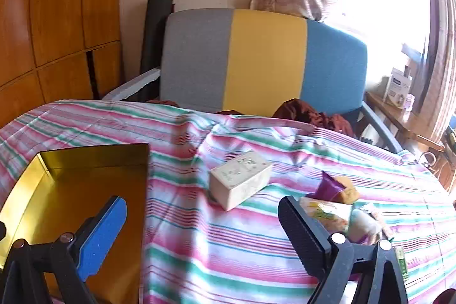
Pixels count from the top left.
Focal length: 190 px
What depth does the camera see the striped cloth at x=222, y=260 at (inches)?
8.5 inches.
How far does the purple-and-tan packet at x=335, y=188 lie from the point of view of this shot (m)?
0.267 meters.
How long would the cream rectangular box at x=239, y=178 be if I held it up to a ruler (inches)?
4.2 inches.
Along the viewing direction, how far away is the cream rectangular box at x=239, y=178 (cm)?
27.6 centimeters.
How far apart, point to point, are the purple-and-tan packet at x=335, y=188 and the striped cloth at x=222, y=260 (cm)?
22.2 centimeters.
